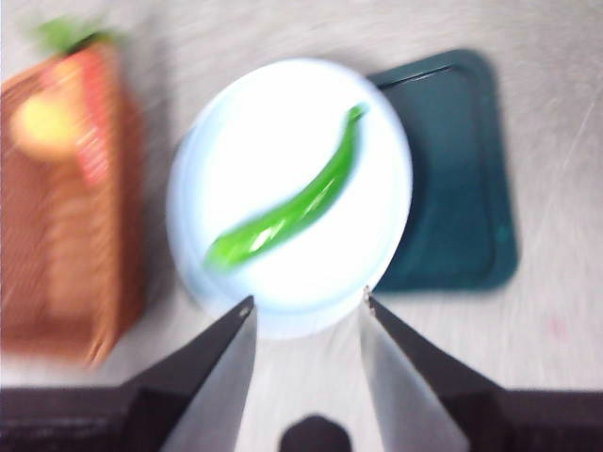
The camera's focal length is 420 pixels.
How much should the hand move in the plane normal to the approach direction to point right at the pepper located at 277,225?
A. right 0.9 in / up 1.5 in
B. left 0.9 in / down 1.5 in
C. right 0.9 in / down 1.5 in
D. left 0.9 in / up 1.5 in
B
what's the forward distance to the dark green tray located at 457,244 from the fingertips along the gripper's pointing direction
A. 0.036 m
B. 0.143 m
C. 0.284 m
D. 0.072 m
B
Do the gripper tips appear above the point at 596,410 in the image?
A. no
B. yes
B
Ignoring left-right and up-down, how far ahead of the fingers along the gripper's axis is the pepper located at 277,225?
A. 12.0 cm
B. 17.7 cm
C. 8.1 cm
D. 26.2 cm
B
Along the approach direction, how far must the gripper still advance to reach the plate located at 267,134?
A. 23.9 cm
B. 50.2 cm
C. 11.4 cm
A
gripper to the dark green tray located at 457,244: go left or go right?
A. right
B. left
A
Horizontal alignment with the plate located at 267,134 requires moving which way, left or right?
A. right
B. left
B
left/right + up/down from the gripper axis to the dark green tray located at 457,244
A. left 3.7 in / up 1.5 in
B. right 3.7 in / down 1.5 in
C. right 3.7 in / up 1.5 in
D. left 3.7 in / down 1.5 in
B
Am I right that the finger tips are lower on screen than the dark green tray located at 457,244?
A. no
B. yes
B
